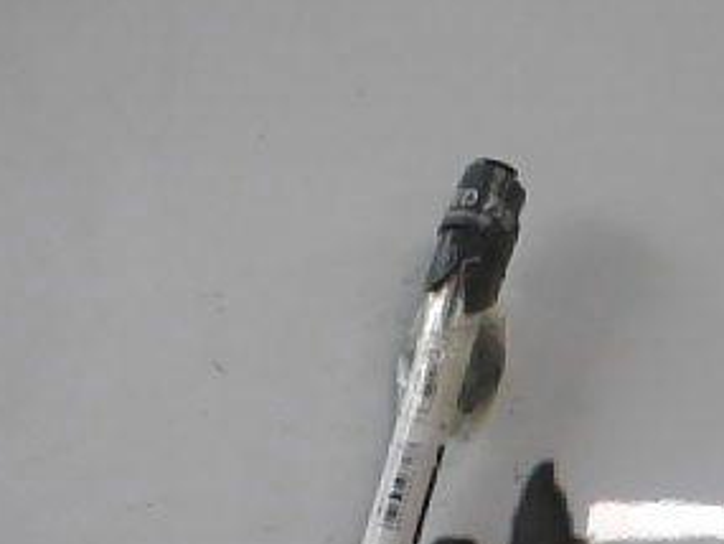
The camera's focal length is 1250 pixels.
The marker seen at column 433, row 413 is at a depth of 34.0 cm.
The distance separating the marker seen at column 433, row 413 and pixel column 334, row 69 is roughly 11.8 cm.
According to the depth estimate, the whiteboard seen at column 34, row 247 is 39.0 cm from the camera.
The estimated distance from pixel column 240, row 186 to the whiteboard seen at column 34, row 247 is 6.3 cm.
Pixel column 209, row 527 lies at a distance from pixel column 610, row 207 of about 15.0 cm.
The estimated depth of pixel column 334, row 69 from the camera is 39.5 cm.
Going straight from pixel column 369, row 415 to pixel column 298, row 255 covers 5.3 cm.
